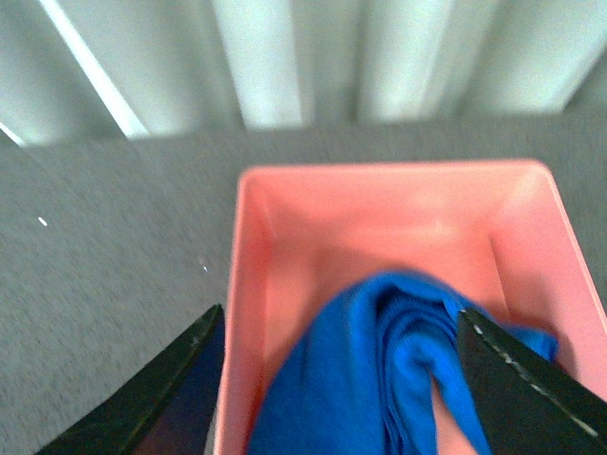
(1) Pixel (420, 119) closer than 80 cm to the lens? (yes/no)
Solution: Yes
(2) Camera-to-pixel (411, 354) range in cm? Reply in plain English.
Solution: Relative to the camera, pixel (411, 354) sits at a depth of 26.2 cm.
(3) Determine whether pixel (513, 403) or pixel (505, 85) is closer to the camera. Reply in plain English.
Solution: Of the two, pixel (513, 403) and pixel (505, 85), the one nearest the camera is pixel (513, 403).
